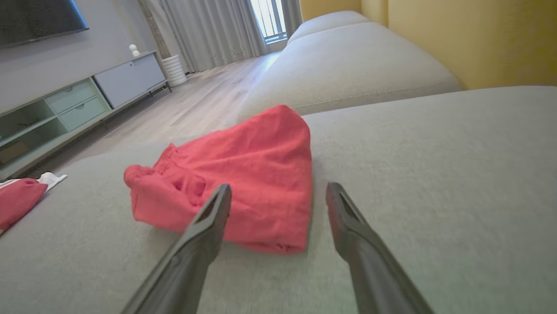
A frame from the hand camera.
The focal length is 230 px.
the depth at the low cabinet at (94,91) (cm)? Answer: 205.3 centimetres
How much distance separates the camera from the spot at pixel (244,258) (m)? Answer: 0.190 metres
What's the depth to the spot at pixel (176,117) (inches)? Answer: 79.6 inches
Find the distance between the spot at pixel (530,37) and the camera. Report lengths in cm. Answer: 39.8 centimetres
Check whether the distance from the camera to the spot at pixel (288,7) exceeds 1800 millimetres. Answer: yes
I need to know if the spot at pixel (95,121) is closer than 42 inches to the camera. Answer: no
